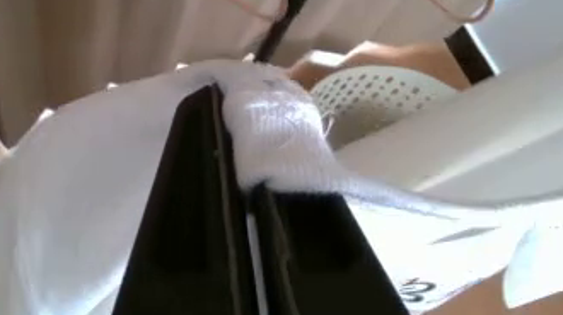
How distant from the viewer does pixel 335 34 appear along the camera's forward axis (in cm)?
149.1

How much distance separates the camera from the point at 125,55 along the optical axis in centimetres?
117.6

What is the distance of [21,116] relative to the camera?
1.153 m

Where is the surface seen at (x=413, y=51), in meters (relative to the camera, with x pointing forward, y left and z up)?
(1.844, -0.410, 0.339)

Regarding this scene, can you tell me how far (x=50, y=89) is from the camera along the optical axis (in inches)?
46.12

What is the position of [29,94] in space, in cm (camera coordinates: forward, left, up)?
(111.1, 53.0, 13.3)

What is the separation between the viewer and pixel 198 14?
1.091 m

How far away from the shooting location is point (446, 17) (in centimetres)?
171.9

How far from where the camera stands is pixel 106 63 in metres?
1.143

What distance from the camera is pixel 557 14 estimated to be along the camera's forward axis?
5.173ft

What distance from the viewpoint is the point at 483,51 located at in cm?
180.2

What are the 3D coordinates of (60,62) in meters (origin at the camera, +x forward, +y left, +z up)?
(1.086, 0.452, 0.196)
